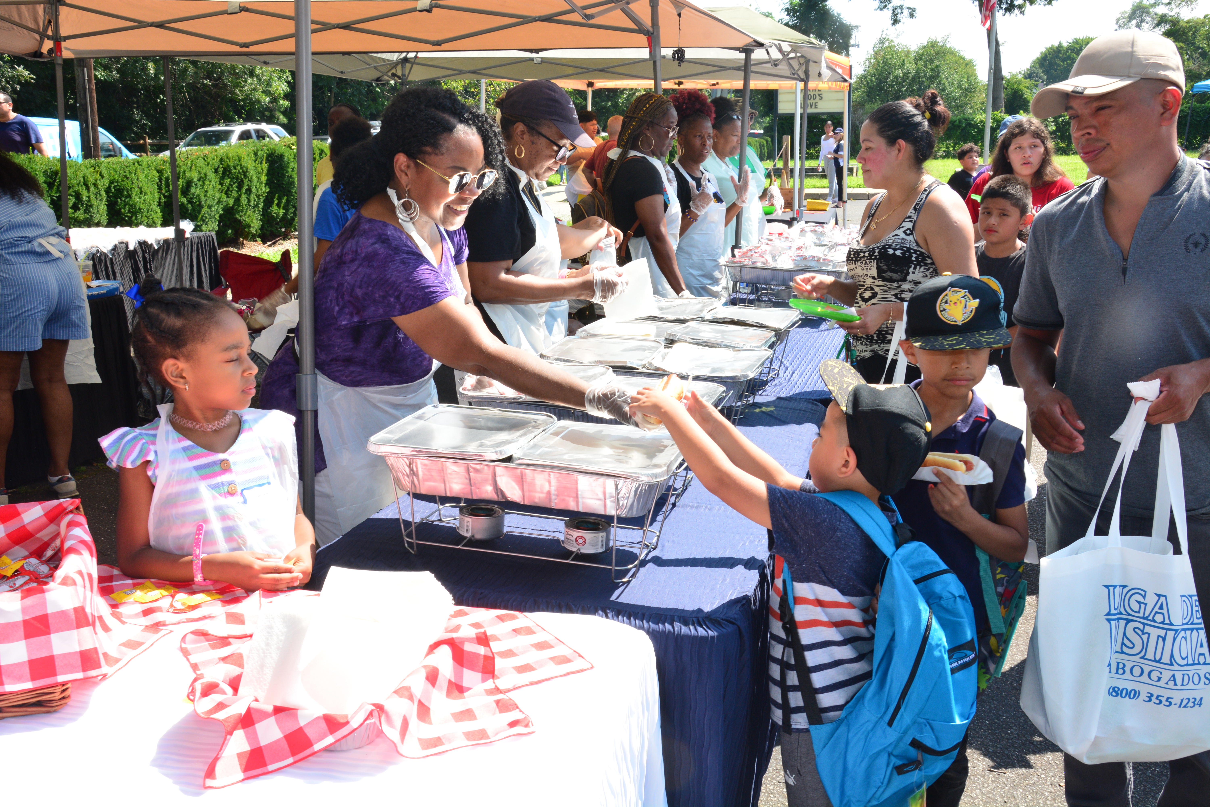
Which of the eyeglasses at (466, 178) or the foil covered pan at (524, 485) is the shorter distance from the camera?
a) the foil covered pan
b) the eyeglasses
a
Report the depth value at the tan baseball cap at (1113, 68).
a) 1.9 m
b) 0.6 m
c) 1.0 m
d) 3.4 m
a
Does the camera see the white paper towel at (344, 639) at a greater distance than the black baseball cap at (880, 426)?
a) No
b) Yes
a
